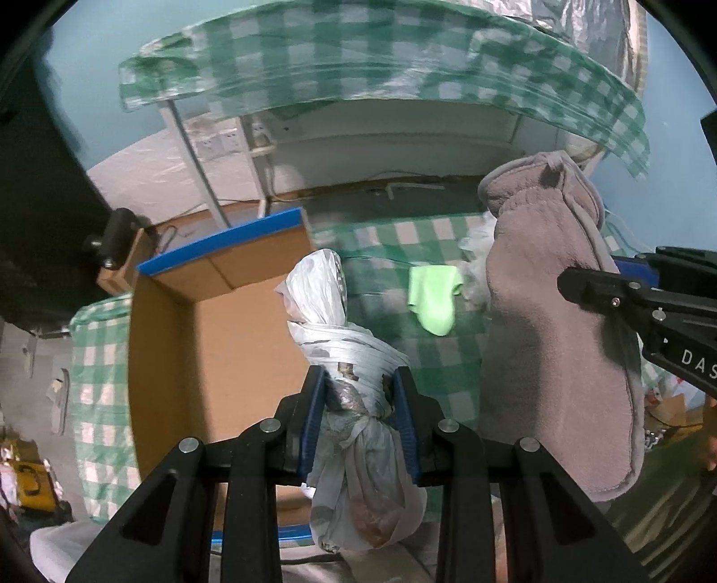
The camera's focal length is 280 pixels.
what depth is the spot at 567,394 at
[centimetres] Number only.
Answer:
10.2
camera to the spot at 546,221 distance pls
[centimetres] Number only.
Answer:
12.2
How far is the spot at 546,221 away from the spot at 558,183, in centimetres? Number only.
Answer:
2.9
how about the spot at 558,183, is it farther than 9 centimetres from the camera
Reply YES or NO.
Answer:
YES.
